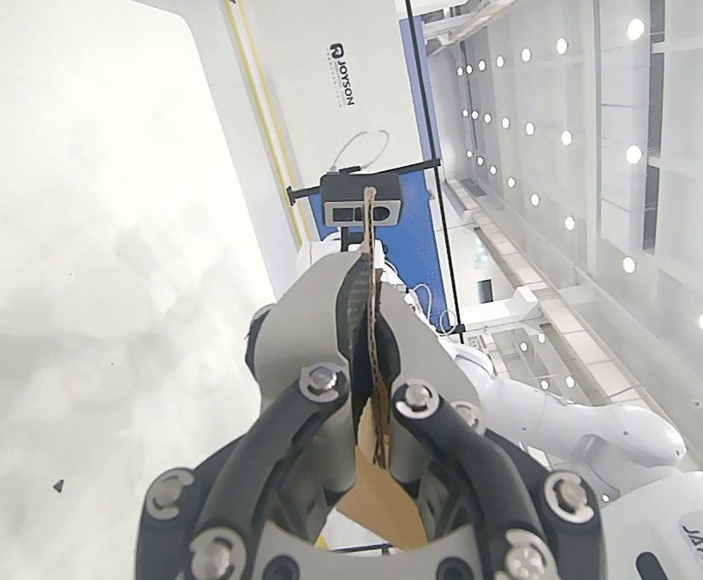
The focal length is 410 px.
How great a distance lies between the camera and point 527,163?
268.69 inches

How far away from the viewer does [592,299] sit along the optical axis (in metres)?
5.769

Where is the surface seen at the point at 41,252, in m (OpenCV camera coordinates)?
(-0.221, -0.027, 0.293)

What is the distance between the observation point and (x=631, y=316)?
5.158 meters

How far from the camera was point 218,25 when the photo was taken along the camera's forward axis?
238.8 cm

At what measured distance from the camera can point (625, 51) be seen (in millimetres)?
4472

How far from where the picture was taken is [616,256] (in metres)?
5.314

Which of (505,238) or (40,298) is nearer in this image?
(40,298)

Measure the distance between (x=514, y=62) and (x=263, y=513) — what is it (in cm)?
804.4

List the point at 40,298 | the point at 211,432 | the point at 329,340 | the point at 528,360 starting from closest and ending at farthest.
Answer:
the point at 329,340
the point at 40,298
the point at 211,432
the point at 528,360

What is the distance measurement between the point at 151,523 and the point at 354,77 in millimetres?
3065

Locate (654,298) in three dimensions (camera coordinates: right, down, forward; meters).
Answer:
(3.738, 0.100, 4.775)

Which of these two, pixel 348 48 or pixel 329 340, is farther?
pixel 348 48

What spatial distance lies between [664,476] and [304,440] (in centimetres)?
64.2

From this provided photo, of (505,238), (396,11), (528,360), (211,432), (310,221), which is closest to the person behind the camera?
(211,432)

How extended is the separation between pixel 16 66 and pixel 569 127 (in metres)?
6.677

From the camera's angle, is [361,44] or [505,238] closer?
[361,44]

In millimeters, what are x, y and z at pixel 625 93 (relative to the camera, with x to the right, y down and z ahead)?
(3291, -2366, 4624)

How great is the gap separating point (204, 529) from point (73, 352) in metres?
0.304

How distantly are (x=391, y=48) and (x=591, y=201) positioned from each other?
13.786 ft

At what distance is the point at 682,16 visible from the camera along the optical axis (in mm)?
3699

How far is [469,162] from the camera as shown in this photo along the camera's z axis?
790.8 cm

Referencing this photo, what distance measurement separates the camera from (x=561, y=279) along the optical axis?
6.419m
